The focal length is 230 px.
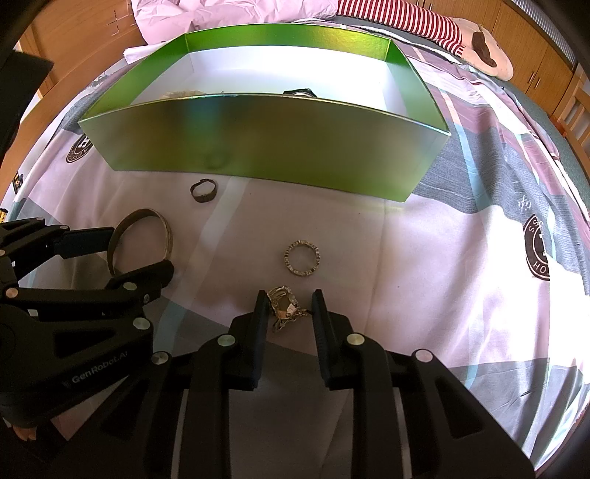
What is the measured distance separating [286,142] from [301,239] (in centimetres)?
6.1

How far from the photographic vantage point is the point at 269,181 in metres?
0.161

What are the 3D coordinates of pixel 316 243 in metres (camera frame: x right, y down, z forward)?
(0.016, 0.002, 0.142)

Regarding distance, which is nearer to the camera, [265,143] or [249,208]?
[265,143]

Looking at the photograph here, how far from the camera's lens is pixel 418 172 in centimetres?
12.3

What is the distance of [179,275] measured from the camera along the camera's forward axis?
0.132m

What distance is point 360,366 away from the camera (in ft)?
0.213

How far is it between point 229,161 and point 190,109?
4.9cm

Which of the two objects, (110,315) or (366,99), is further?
(366,99)

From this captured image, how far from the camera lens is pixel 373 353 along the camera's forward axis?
2.69 inches

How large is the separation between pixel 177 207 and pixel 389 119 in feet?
0.495

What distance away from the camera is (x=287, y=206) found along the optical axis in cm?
15.3

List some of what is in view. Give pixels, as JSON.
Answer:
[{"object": "crumpled pink quilt", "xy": [221, 14]}, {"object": "gold ornate ring", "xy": [284, 303]}, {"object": "striped plush toy", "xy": [460, 33]}]

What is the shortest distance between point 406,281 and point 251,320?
10.0cm

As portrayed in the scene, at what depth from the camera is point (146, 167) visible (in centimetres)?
16.3

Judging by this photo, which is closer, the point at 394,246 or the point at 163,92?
the point at 394,246

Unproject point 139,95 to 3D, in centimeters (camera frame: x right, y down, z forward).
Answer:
(-16.7, -15.9, 17.0)

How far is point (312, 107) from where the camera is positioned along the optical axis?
3.89 inches
